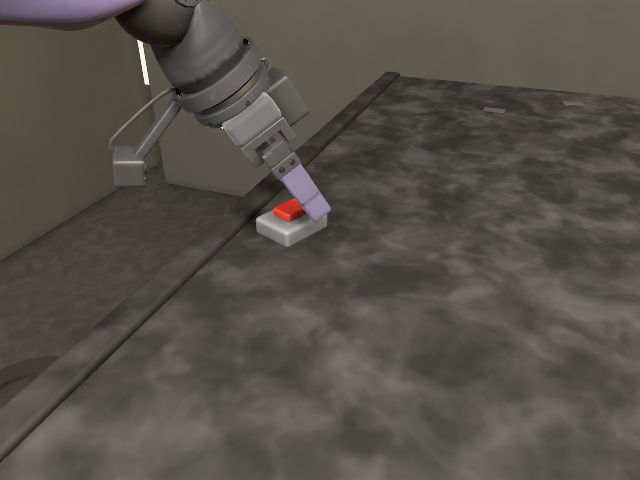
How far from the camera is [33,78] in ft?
6.003

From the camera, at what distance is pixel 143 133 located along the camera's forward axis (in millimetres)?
2409

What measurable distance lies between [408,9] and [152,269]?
3.813ft

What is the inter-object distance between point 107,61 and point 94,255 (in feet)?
2.601

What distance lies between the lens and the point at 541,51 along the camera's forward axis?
1583 millimetres

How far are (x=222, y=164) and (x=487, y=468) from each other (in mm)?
2042

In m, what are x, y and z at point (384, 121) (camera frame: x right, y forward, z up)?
(0.084, 0.711, 0.155)

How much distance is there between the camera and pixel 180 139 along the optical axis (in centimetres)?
222.5

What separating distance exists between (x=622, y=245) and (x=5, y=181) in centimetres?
188.4

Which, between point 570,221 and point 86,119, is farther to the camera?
point 86,119

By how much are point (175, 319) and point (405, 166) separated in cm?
31.8

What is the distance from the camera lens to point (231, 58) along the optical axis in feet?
1.201

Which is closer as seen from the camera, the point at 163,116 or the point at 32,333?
the point at 163,116

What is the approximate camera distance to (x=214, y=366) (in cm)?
32.8

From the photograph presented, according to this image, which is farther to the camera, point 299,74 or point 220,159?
point 220,159

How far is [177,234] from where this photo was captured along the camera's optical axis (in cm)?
200.5

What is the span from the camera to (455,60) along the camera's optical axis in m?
1.683

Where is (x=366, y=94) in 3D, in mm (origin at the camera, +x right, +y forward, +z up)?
(68, 799, 214)

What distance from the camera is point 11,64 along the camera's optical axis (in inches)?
68.65

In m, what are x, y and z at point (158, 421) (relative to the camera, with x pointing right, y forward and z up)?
(-0.087, 0.293, -0.098)

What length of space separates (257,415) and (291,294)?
0.110 metres

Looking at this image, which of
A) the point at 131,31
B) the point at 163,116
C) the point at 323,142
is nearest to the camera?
the point at 131,31

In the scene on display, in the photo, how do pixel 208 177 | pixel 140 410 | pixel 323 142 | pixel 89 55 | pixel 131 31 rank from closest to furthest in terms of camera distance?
1. pixel 140 410
2. pixel 131 31
3. pixel 323 142
4. pixel 89 55
5. pixel 208 177
